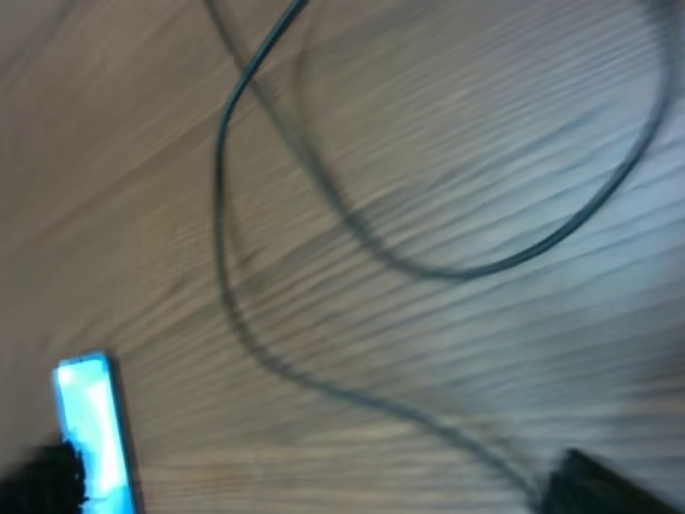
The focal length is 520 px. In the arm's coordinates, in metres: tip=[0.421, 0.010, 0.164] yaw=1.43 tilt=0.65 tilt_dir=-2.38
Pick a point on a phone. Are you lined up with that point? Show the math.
Phone: pixel (86, 387)
Spot straight below the gripper: (517, 344)
Error right in the picture ~ -0.327 m
Error up in the picture ~ -0.066 m
Picture right, in the arm's axes = (cos(yaw), sin(yaw)) = (cos(1.43), sin(1.43)) = (0.140, 0.990)
Picture up, in the arm's axes = (-sin(yaw), cos(yaw)) = (-0.990, 0.140)
Move = error right * picture right + error up * picture up = -0.327 * (0.140, 0.990) + (-0.066) * (-0.990, 0.140) = (0.020, -0.333) m
Target = tip + move = (0.421, 0.010) + (0.020, -0.333) = (0.441, -0.323) m
Distance to move = sqrt(0.020**2 + (-0.333)**2) = 0.334 m
Lined up (within 0.02 m)? 0.334 >= 0.02, so no
